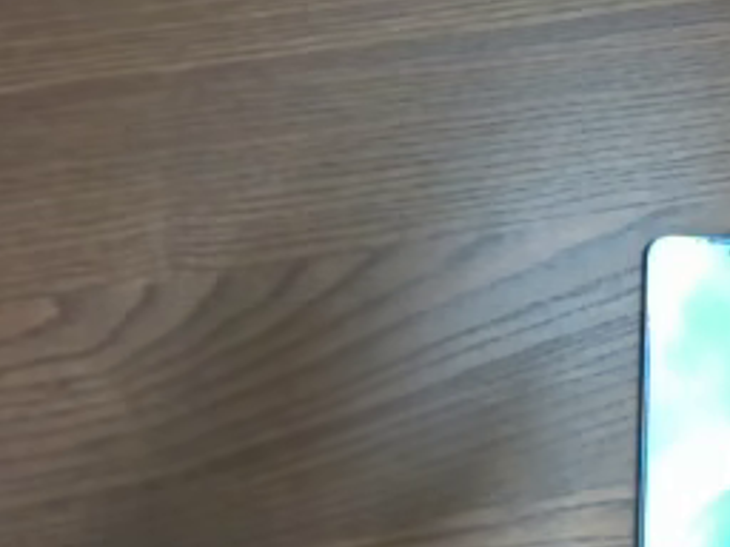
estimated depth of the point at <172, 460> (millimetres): 414
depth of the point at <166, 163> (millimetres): 426
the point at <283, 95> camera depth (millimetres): 424
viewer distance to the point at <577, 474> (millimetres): 397
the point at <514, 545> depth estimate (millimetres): 398
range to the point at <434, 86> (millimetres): 418
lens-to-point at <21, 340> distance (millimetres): 425
